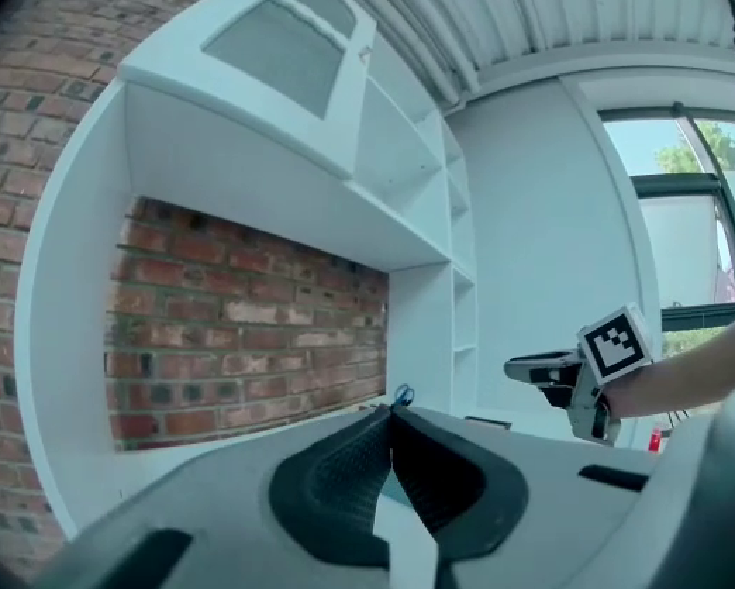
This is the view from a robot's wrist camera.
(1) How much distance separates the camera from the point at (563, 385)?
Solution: 0.188 metres
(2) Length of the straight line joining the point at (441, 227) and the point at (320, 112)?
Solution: 0.458 metres
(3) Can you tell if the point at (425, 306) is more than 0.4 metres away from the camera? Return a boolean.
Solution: True
